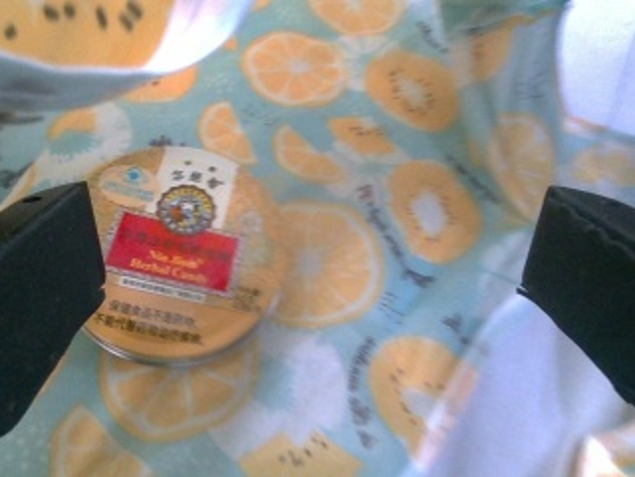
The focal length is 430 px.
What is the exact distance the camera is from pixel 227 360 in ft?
0.447

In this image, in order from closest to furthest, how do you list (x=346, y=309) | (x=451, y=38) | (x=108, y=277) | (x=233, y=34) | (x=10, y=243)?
(x=10, y=243), (x=108, y=277), (x=346, y=309), (x=451, y=38), (x=233, y=34)

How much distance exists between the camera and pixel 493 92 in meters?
0.180

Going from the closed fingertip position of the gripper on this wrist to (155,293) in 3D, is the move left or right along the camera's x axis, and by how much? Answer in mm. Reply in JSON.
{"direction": "left", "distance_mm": 43}

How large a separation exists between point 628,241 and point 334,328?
0.094m

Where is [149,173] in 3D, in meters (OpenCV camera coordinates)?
(-0.054, -0.021, 0.135)

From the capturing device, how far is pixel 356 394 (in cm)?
13.3

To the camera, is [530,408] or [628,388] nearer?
[628,388]

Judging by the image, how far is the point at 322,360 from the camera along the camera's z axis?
0.139 metres

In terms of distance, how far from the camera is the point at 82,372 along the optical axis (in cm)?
12.4

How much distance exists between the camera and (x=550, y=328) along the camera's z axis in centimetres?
17.7

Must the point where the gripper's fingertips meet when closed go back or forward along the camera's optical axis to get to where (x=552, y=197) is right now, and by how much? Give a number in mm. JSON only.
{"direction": "back", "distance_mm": 27}

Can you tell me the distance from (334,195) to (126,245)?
0.276ft

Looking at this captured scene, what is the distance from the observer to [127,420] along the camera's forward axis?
0.400ft

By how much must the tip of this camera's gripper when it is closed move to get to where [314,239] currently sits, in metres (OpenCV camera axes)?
(0.002, 0.005, 0.055)

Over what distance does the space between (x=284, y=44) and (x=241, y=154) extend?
69mm

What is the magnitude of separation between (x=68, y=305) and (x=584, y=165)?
198 mm

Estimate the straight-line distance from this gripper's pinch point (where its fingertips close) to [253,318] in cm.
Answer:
3.7

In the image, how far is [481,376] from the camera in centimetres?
16.2

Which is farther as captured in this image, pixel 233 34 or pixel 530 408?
pixel 233 34

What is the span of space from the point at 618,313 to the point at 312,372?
0.088 m

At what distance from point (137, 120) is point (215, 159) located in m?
0.053

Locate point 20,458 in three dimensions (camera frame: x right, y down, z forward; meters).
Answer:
(-0.080, 0.059, 0.109)

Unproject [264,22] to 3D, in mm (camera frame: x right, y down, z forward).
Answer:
(-26, -107, 212)

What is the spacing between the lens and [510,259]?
6.77 inches

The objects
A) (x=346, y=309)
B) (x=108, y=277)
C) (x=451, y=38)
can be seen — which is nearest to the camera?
(x=108, y=277)

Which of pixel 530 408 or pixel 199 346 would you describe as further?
pixel 530 408
